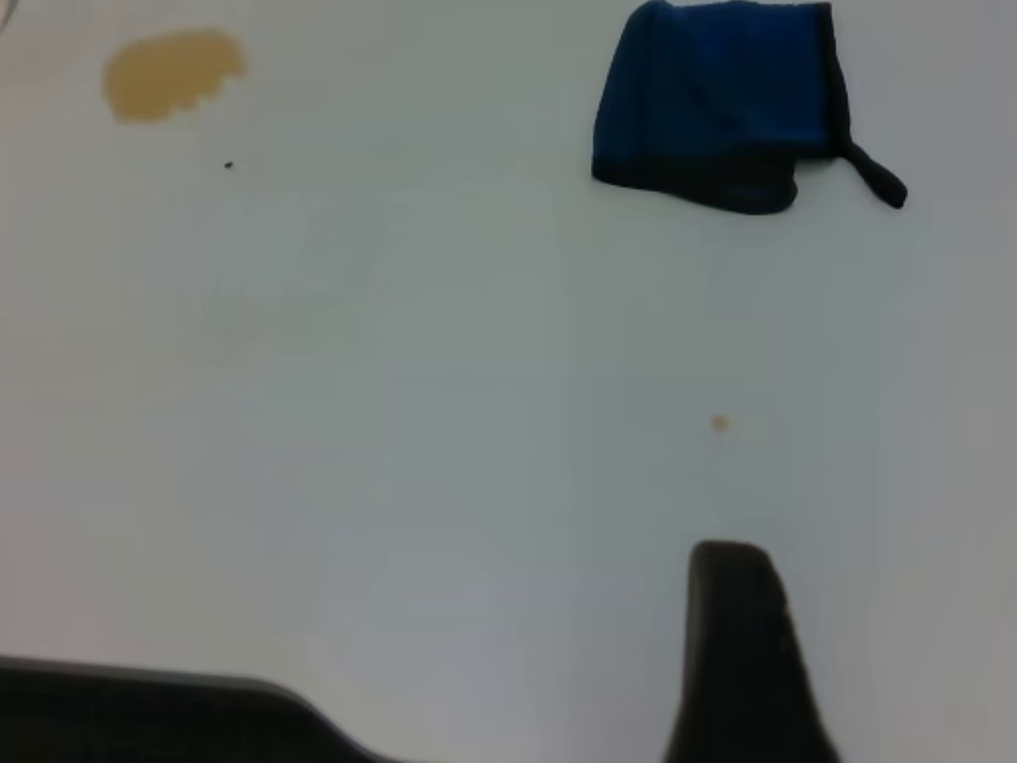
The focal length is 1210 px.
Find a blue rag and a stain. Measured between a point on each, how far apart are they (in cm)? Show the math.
Blue rag: pixel (723, 94), depth ≈ 60.1 cm
Stain: pixel (156, 76), depth ≈ 62.3 cm
Difference in the image plane ≈ 28.7 cm
Depth difference = 62.3 − 60.1 = 2.2 cm
Straight-line distance = √(difference in the image plane² + depth difference²) = √(28.7² + 2.2²) = 28.8 cm
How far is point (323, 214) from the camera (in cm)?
57.5
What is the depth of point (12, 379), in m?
0.53
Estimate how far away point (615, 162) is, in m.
0.58
